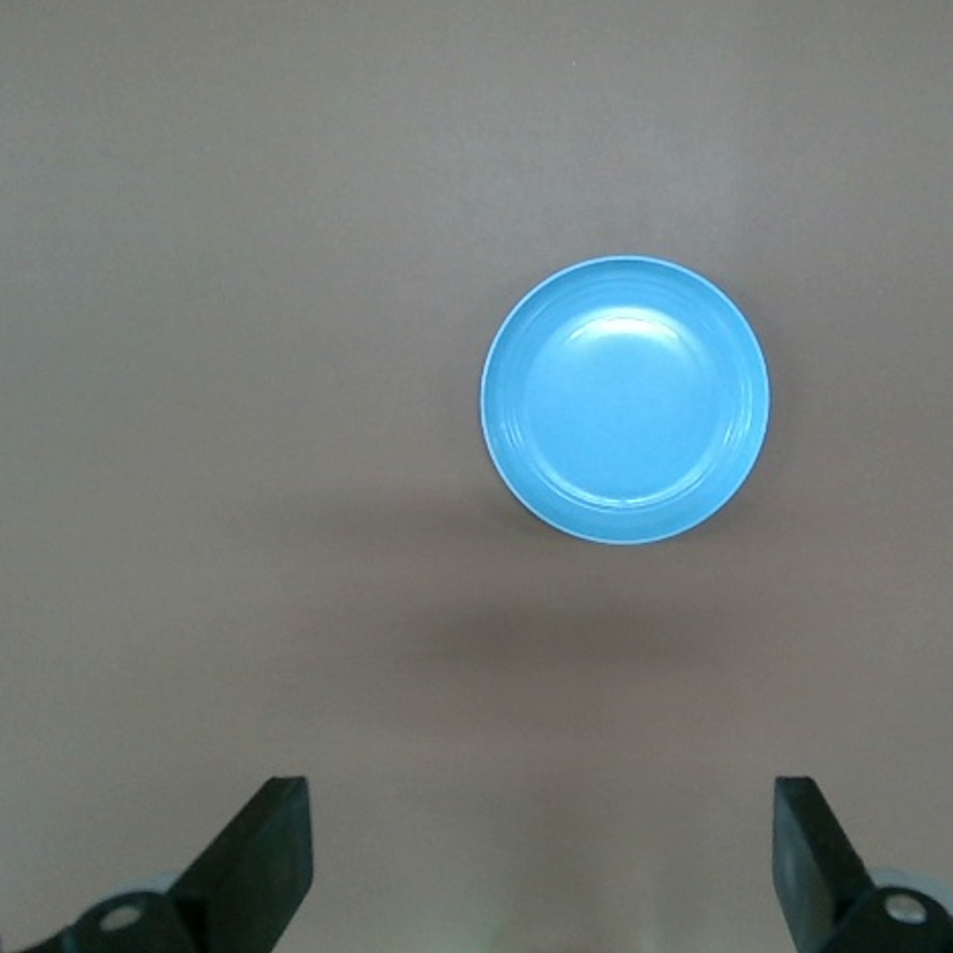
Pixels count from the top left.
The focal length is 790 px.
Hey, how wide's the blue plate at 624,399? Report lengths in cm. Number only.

19.9

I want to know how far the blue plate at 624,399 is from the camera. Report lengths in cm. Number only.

55.5

